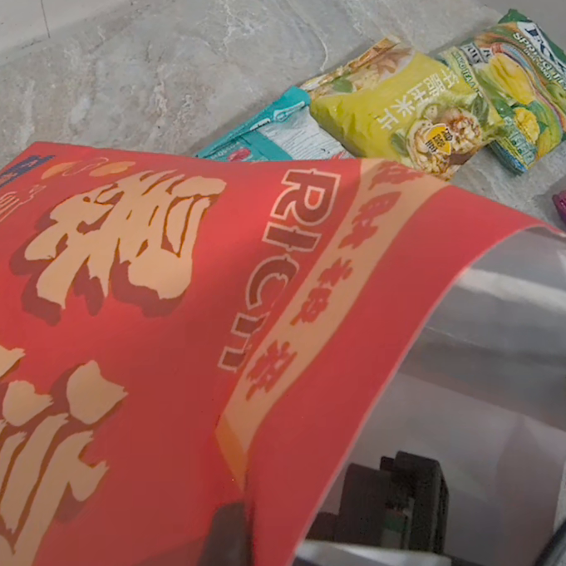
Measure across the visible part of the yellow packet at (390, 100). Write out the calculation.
Actual size ≈ 12.9 cm
Edges: (347, 63), (462, 164)
Size in the image = √((462 − 347)² + (164 − 63)²) = 153 px
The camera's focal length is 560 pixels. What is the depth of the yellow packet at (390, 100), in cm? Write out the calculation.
Depth = focal length × actual size ÷ size in the image = 560 × 12.9 ÷ 153 = 47.2 cm
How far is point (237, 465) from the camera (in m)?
0.10
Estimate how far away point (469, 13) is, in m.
0.61
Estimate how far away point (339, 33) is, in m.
0.55
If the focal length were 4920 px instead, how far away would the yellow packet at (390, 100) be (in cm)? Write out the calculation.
Depth = focal length × actual size ÷ size in the image = 4920 × 12.9 ÷ 153 = 414.8 cm
